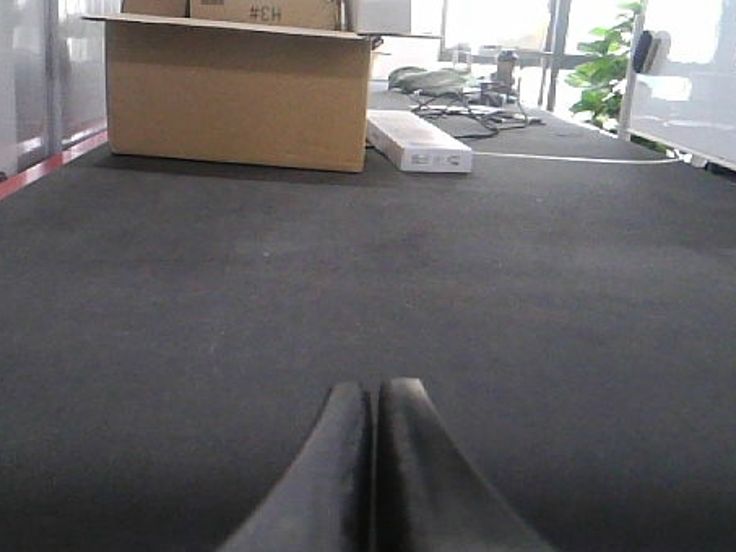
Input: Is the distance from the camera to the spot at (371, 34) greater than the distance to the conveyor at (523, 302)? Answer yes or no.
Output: Yes
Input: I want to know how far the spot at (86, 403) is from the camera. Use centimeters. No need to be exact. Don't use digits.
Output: Fifty-six centimetres
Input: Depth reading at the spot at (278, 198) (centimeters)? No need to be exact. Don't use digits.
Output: One hundred nineteen centimetres
